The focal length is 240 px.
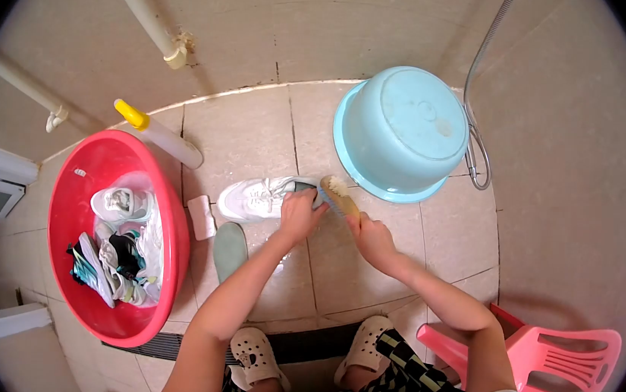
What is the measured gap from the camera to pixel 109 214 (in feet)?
1.567

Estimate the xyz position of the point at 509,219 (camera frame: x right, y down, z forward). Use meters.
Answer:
(0.628, 0.069, 0.550)

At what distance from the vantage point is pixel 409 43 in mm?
470

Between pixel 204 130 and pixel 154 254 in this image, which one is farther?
pixel 204 130

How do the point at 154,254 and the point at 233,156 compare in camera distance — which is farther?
the point at 233,156

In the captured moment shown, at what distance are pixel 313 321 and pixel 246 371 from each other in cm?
22.8

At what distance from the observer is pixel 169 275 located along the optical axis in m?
0.348

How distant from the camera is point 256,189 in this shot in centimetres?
50.8

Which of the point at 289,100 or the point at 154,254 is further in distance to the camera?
the point at 289,100

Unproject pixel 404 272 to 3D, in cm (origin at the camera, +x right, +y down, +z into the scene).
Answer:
(15.5, 12.7, 35.8)

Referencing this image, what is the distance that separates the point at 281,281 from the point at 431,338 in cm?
46.8

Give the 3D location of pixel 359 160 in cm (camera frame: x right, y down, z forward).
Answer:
(11.7, -9.0, 57.7)

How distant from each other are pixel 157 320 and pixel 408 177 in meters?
0.631

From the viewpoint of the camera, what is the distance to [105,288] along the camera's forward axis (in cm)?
40.8

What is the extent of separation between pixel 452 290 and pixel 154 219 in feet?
2.023

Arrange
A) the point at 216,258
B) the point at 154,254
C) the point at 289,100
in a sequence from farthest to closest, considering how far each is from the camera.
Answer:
the point at 289,100, the point at 216,258, the point at 154,254

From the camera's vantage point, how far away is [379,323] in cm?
52.3

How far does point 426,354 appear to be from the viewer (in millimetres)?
550

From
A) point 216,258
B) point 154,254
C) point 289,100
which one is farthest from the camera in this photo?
point 289,100

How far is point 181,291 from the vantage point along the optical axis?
20.76 inches

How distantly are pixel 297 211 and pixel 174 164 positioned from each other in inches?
15.29

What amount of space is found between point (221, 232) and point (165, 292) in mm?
225

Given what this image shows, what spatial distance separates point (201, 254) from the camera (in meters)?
0.547
